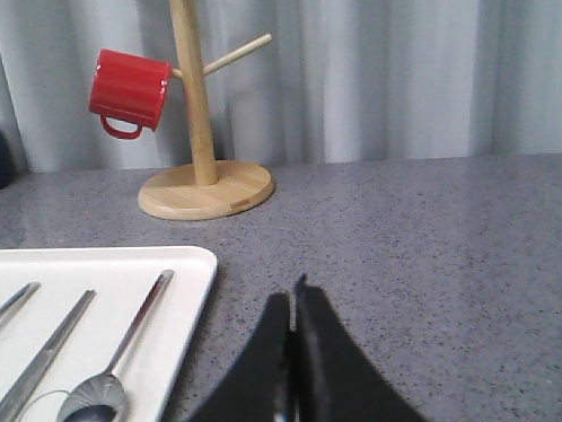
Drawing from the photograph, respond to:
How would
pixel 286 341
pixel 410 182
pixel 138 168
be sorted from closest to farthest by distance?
1. pixel 286 341
2. pixel 410 182
3. pixel 138 168

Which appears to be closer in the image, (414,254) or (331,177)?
(414,254)

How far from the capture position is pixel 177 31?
543 millimetres

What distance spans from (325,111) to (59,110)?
13.08 inches

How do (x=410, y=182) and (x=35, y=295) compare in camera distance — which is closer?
(x=35, y=295)

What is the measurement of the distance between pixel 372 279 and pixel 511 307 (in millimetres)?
101

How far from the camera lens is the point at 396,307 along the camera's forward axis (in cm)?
40.7

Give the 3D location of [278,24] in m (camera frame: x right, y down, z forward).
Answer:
(-0.003, -0.215, 0.631)

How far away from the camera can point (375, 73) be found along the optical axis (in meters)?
0.642

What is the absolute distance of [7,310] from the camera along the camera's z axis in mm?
433

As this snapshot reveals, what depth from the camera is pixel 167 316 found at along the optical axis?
41.4cm

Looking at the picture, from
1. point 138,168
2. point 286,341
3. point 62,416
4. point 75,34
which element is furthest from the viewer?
point 138,168

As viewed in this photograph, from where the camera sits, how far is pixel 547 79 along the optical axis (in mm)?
631

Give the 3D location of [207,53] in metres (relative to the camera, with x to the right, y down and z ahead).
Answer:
(-0.086, -0.183, 0.638)

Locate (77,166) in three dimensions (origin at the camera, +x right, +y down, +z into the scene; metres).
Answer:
(-0.266, -0.059, 0.730)

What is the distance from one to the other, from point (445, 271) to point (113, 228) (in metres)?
0.319

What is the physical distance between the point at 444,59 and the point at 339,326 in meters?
0.589

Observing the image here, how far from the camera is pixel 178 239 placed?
0.526m

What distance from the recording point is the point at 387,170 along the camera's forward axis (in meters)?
0.647

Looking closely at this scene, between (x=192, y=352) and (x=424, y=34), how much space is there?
1.441ft

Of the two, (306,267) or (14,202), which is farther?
(14,202)

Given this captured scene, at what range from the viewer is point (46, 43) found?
2.162ft

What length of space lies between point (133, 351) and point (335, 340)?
318mm
